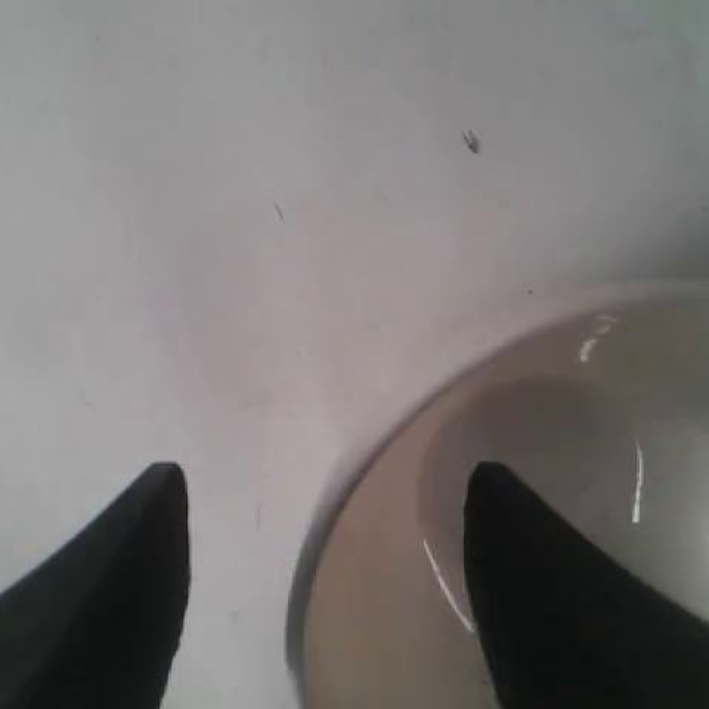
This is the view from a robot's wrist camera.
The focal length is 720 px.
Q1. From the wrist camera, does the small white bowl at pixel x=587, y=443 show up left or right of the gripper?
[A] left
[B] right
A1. B

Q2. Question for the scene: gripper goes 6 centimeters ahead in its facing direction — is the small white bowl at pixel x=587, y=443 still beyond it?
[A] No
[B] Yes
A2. A

